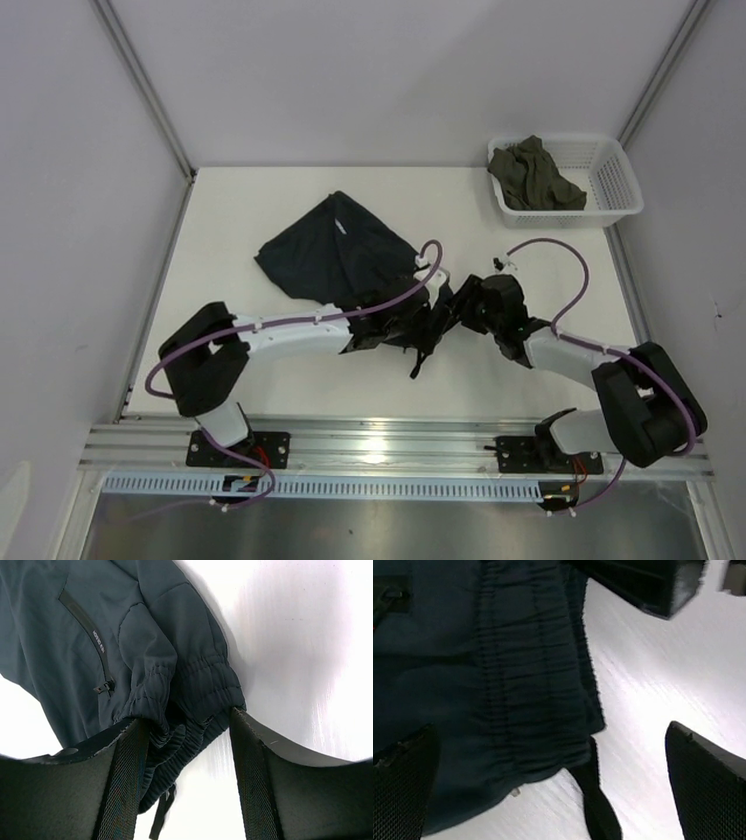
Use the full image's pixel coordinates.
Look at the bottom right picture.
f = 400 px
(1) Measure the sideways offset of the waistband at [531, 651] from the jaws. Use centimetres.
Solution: left 1.1 cm
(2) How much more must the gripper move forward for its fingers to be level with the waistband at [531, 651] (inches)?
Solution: ~1.6 in
